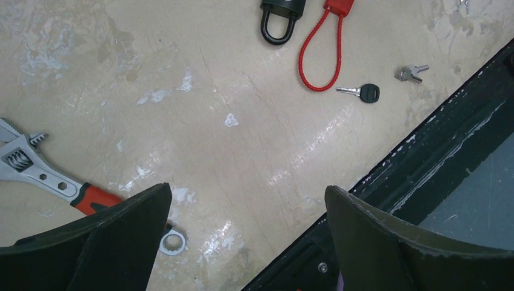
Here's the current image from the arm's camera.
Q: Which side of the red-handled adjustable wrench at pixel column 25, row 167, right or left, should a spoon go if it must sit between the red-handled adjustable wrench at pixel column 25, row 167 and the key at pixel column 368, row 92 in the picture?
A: right
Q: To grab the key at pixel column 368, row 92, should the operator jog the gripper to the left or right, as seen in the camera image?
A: right
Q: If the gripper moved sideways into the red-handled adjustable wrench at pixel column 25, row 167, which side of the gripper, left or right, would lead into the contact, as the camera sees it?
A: left
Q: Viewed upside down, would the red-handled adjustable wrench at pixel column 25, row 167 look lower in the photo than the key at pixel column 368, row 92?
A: no
